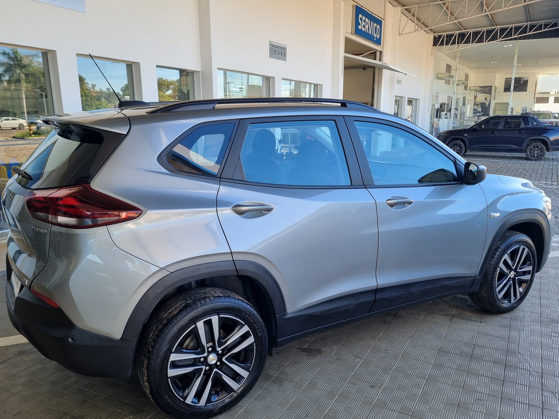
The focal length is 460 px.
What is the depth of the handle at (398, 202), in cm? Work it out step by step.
Edges: (386, 203), (412, 199)
Physical size ≈ 16.2 cm
Size in pixels = √((412 - 386)² + (203 - 199)²) = 26 px
Distance from the camera = focal length × physical size / size in pixels = 460 × 16.2 / 26 = 286.6 cm
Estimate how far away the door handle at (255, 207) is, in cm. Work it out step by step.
Edges: (231, 209), (272, 205)
Physical size ≈ 20.3 cm
Size in pixels = √((272 - 231)² + (209 - 205)²) = 41 px
Distance from the camera = focal length × physical size / size in pixels = 460 × 20.3 / 41 = 227.8 cm
